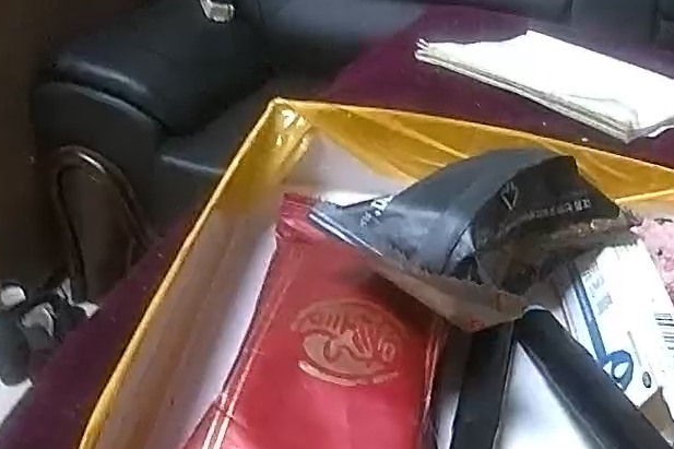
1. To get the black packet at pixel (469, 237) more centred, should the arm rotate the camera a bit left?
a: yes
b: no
b
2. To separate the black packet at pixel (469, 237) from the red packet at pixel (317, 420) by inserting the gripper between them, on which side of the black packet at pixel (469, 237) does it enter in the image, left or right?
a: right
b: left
b
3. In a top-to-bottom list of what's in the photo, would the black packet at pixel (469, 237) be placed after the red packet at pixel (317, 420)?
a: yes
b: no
b
